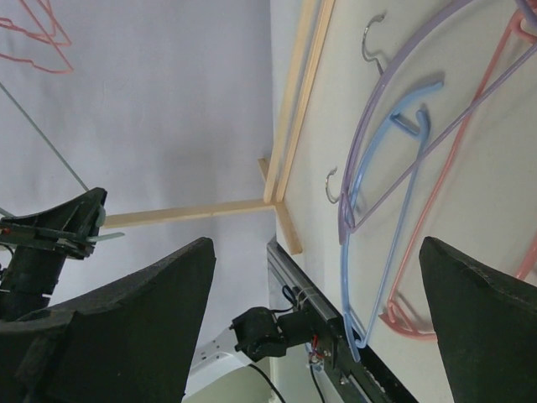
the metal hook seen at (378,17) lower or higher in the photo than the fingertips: higher
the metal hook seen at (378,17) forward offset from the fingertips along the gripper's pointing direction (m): 0.345
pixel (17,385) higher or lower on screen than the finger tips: lower
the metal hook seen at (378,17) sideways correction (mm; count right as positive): 69
